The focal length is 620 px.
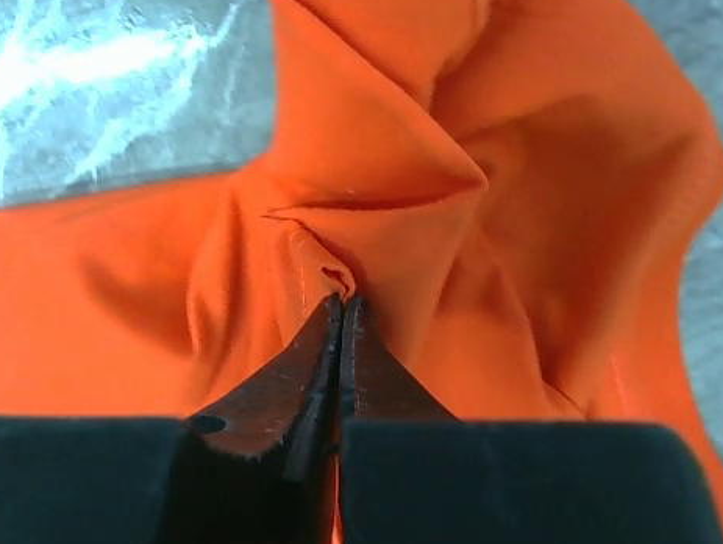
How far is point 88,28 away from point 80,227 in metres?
0.054

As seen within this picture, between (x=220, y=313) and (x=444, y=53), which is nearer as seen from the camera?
(x=444, y=53)

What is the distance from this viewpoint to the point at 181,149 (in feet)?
0.562

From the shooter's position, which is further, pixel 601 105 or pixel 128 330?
pixel 128 330

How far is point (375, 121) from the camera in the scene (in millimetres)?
143

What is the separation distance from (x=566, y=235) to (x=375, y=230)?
2.47 inches

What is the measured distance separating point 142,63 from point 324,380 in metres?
0.113

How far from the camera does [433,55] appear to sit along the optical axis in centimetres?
14.3

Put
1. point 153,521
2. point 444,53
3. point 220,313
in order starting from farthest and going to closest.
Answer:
1. point 220,313
2. point 444,53
3. point 153,521

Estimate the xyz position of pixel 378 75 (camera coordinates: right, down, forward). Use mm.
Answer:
(4, -45, 140)

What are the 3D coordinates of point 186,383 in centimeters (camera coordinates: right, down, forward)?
(-5.2, 3.3, 18.4)

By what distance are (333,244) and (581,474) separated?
126mm

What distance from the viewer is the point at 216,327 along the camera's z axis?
0.177 meters

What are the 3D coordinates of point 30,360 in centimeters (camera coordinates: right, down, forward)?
(-9.9, 2.6, 18.5)

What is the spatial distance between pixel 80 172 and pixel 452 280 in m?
0.112

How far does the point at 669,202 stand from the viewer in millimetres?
165

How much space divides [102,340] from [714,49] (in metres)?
0.197

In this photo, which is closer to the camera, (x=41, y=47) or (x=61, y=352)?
(x=41, y=47)

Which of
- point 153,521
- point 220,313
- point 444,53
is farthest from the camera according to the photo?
point 220,313

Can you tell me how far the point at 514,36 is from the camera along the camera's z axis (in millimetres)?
157

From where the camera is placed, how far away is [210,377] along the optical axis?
0.599 ft

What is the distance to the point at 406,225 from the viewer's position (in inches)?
6.04

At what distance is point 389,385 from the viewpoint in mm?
93
